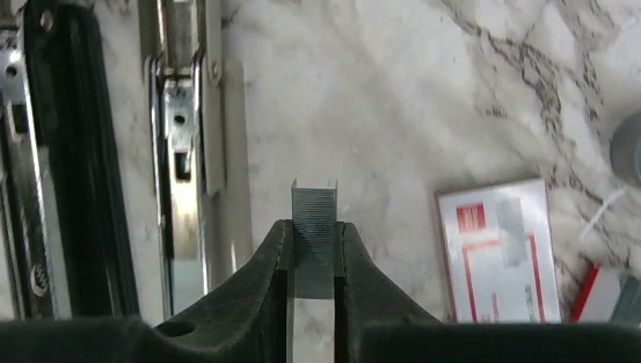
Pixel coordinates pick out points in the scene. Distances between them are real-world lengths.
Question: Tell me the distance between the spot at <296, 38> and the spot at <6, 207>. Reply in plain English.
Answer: The actual distance between the spot at <296, 38> and the spot at <6, 207> is close to 11.6 centimeters.

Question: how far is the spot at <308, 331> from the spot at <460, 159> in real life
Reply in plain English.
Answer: A string stretched from the spot at <460, 159> to the spot at <308, 331> would measure 9.2 centimeters.

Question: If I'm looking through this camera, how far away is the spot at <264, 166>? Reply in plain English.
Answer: The distance between the lens and the spot at <264, 166> is 19.5 centimeters.

